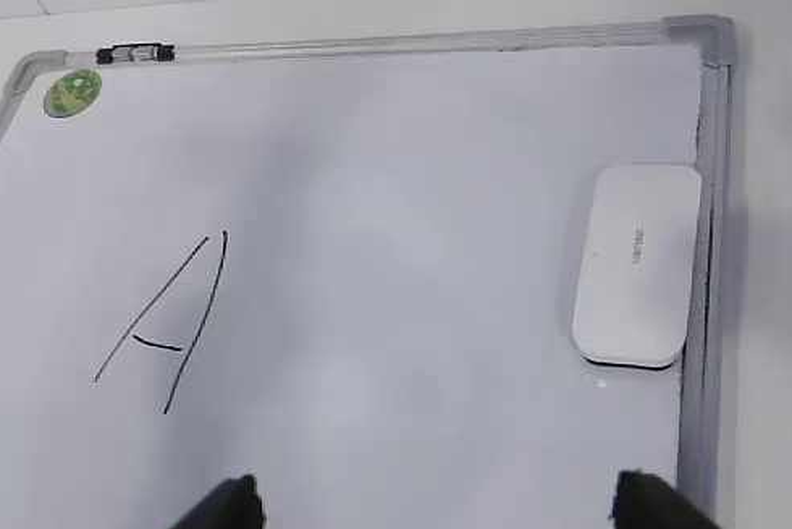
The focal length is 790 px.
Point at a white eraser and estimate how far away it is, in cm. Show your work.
Pixel: (640, 243)
Opposite edges: (584, 258), (690, 269)
Size in the image = √((690 - 584)² + (269 - 258)²) = 107 px
Real size ≈ 5.8 cm
Depth = focal length · real size / size in the image = 790 · 5.8 / 107 = 42.8 cm
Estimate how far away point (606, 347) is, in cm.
43.3
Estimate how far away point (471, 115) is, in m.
0.563
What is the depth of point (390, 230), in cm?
53.3
